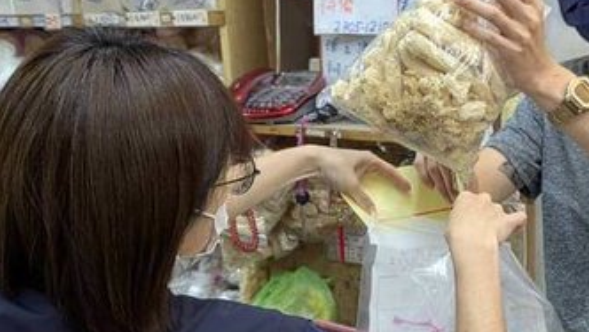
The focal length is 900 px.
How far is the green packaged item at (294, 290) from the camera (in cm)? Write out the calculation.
Edge pixels: (253, 293), (336, 316)
Physical size ~ 24.3 cm
Size in the image = sqrt((336 - 253)**2 + (316 - 293)**2) = 86 px
Distance from the camera = focal length * physical size / size in the image = 900 * 24.3 / 86 = 254.3 cm
